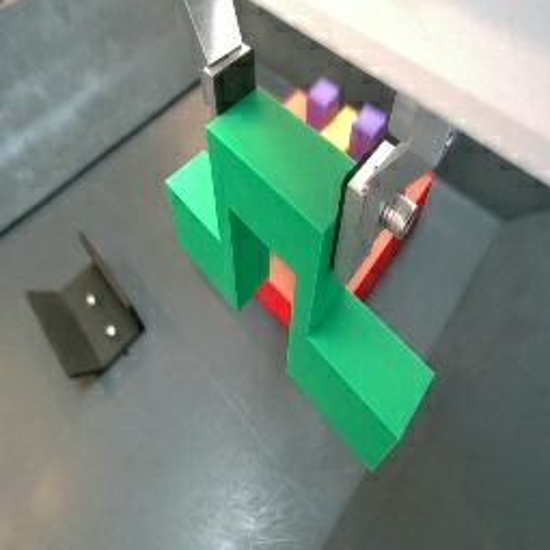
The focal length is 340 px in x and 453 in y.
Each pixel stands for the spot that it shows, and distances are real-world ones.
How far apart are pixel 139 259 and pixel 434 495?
40.5 centimetres

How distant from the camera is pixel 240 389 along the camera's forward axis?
38.4cm

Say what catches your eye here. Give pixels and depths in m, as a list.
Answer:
- board [380, 259]: 0.400 m

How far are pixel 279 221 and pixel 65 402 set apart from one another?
0.372 metres

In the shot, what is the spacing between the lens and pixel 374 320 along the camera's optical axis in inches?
6.77

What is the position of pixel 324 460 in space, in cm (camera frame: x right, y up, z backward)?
(5.1, -14.4, -34.8)

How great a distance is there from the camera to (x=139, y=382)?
1.283 ft

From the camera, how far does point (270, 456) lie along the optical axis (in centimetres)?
35.1

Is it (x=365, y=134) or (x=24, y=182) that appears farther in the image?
(x=24, y=182)

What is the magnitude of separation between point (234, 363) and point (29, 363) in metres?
0.256

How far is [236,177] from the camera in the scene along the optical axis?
14.6 centimetres

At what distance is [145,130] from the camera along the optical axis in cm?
59.1

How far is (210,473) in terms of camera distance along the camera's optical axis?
13.64 inches

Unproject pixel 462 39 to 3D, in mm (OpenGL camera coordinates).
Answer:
(33, 31, -58)

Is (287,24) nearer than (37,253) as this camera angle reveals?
No

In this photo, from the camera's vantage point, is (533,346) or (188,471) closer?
(533,346)

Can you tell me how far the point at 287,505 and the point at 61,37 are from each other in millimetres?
619

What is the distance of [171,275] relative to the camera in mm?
455
